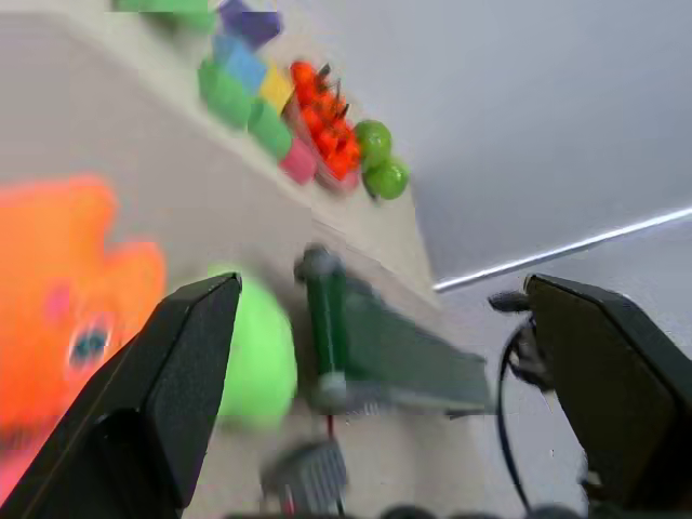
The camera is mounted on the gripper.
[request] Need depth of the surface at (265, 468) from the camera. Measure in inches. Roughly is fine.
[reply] around 11 inches
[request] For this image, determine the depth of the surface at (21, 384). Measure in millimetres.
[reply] around 145 millimetres
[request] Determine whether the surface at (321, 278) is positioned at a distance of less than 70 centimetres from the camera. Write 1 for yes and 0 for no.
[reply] 1
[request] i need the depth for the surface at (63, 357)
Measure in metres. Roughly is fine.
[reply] around 0.16 metres
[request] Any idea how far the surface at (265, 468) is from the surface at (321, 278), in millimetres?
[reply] around 134 millimetres
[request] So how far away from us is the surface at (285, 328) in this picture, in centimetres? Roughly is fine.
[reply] around 28 centimetres
